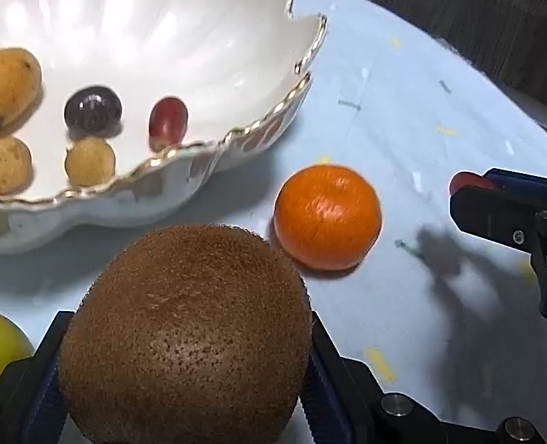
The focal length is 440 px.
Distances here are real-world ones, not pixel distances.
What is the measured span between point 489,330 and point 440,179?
92 millimetres

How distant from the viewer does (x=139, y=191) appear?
12.8cm

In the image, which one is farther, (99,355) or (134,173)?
(134,173)

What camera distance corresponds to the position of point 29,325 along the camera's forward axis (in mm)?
146

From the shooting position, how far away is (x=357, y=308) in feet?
0.58

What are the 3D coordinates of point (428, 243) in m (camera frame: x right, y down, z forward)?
(0.075, 0.010, 0.205)

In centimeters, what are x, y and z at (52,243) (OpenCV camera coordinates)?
(-9.3, 1.0, 17.1)

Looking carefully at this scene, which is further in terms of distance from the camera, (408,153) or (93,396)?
(408,153)

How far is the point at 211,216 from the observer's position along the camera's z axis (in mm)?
196

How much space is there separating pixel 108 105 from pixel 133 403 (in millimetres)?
167

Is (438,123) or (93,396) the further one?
(438,123)

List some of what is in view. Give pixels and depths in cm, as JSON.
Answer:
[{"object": "bowl", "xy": [19, 215], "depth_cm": 10.9}, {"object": "kiwi", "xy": [184, 358], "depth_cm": 7.5}]

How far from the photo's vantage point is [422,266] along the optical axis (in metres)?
0.20

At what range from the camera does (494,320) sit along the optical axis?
0.18 meters

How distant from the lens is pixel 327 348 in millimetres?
98

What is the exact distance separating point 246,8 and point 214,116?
82mm

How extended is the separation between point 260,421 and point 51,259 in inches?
5.02

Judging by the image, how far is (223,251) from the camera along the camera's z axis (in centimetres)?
9.2
